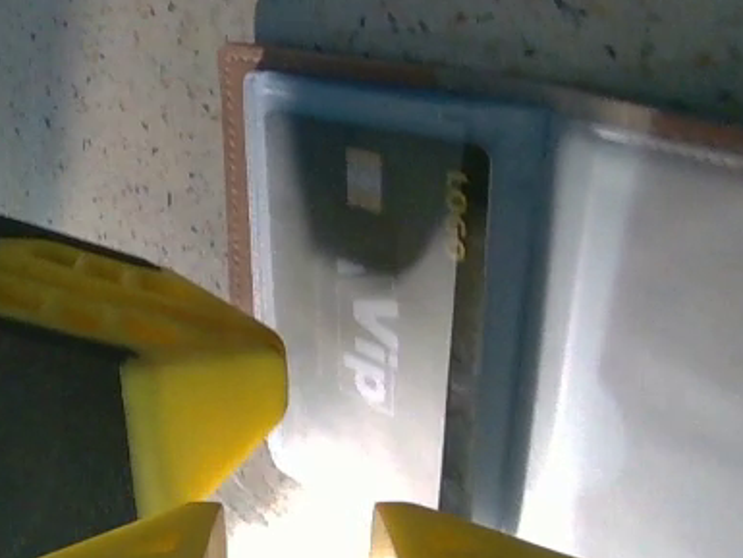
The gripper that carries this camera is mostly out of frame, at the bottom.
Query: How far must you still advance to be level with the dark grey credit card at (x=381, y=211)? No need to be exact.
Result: approximately 2 inches
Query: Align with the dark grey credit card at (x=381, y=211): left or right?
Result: right
